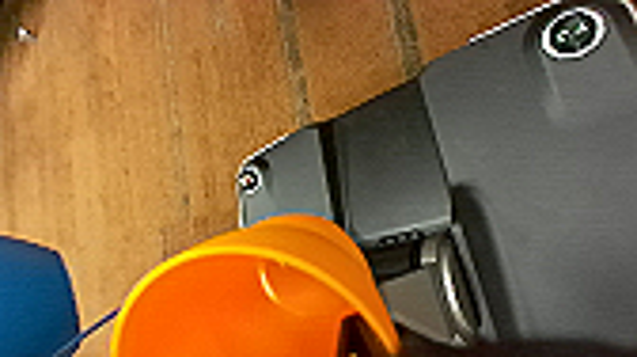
Prompt: How far back from the lens is point [157, 187] in cm? Format: JSON
Response: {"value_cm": 135.7}

Prompt: which is deeper point [73, 199] or the yellow-orange bowl at [252, 294]
Format: JSON
Response: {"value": "point [73, 199]"}

Prompt: Camera distance of point [468, 210] in cm? Format: JSON
Response: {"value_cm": 42.1}

Prompt: Estimate how far from the lens point [164, 305] is. In cm, please. Format: JSON
Response: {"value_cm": 13.7}

Prompt: Depth order question: does point [544, 138] come after point [111, 267] going away from the camera? Format: JSON
Response: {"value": false}

Prompt: From this vantage point, how far off is point [202, 225] in cm? Format: JSON
Response: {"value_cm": 118.7}

